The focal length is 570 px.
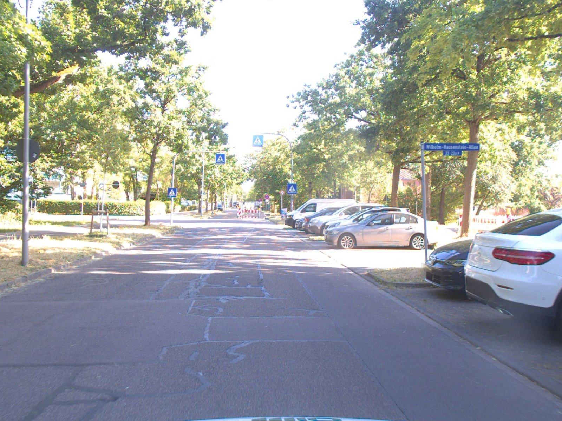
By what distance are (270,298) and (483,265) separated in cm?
359

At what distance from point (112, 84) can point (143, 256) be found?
19665 mm

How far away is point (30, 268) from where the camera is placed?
41.9 ft

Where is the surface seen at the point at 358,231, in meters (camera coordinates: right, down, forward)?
(2.98, 0.78, 21.85)

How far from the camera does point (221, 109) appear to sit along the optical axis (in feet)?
121

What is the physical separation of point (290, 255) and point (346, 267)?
345cm

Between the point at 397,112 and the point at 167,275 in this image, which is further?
the point at 397,112

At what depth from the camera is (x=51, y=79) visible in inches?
731

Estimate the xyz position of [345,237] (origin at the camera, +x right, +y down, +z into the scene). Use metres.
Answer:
(2.46, 0.98, 21.78)

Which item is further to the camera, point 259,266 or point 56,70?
point 56,70

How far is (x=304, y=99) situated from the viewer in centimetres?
3528

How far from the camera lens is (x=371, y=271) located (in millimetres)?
13583

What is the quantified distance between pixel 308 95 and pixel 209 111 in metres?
6.71

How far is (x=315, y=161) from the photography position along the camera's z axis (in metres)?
52.4

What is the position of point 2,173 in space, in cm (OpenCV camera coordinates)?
(-1387, -176, 2788)

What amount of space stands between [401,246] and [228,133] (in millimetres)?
18691

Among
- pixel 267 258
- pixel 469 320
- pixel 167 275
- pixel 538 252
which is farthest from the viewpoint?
pixel 267 258

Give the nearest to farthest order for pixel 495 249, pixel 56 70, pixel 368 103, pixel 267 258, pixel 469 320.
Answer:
pixel 495 249, pixel 469 320, pixel 267 258, pixel 56 70, pixel 368 103

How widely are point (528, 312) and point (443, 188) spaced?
5822cm

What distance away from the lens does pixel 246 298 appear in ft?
31.2

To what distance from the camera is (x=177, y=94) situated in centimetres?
3335

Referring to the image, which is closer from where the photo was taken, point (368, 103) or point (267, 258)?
point (267, 258)

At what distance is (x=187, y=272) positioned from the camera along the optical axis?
13.1 meters
